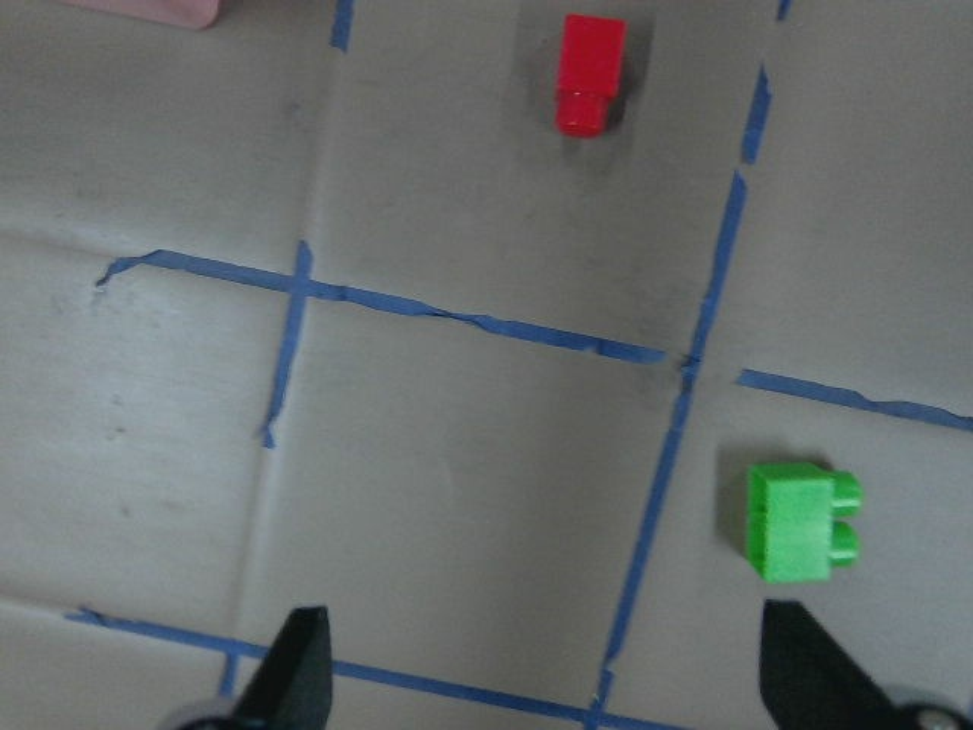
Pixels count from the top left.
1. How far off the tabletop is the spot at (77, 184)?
0 mm
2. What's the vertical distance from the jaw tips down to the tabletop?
271 mm
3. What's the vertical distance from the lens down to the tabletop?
419 mm
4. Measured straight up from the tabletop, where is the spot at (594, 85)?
32 mm
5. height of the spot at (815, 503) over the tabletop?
32 mm
